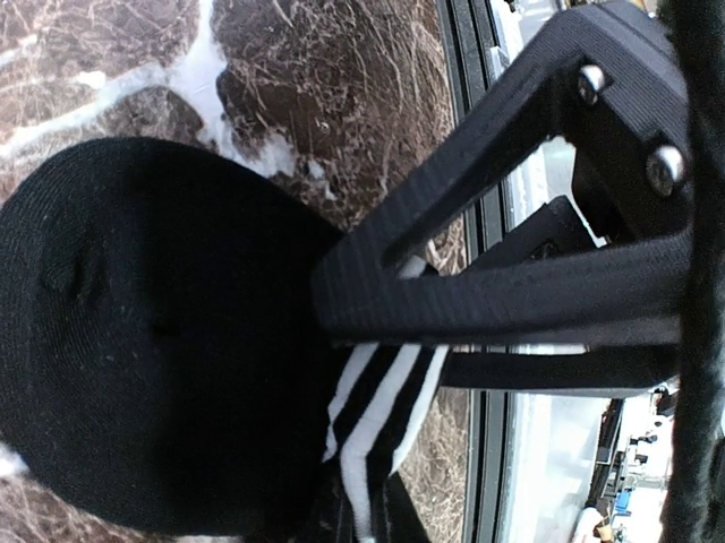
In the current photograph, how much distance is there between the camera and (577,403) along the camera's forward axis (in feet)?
1.090

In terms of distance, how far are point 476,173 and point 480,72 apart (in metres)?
0.154

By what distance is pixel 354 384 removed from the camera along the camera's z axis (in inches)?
3.35

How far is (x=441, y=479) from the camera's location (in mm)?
141

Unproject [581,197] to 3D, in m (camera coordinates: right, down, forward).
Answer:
(0.071, -0.024, 0.106)

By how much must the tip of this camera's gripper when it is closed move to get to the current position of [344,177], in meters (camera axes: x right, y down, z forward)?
(-0.004, -0.078, 0.014)

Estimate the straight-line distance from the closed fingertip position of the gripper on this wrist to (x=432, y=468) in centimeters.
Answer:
5.8

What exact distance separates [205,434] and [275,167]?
6.0 cm

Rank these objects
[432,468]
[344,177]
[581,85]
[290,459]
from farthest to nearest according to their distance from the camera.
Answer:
[432,468]
[344,177]
[290,459]
[581,85]

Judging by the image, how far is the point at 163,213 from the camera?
6.4 cm

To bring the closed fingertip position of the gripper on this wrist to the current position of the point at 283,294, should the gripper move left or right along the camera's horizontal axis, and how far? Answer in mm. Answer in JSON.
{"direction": "left", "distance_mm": 17}

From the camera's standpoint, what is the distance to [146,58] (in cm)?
6.3

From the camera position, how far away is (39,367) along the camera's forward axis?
0.045 m

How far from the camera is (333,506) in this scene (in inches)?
2.64

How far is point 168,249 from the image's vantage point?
6.4cm

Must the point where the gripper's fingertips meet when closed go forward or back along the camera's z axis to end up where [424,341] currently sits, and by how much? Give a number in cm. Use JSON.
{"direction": "back", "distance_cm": 2.7}

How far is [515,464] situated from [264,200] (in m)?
0.213

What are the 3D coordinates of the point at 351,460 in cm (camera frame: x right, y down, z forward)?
(0.0, 4.1, 7.8)

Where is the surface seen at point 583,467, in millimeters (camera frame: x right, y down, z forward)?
(316, 267, 423)

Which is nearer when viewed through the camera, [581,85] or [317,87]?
[581,85]

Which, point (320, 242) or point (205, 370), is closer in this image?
point (205, 370)

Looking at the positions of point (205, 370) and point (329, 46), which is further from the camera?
point (329, 46)

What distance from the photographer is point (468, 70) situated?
0.168 meters

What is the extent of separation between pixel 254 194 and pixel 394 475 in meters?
0.069

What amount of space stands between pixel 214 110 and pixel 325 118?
0.034 meters

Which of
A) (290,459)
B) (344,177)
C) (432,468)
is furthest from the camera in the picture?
(432,468)

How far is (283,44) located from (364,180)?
4.5 cm
